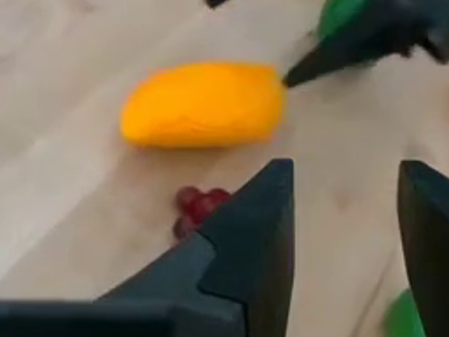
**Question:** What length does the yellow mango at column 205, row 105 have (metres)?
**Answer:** 0.104

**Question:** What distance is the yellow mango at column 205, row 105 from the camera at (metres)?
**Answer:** 0.354

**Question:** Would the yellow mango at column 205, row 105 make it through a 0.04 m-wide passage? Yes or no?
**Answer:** No

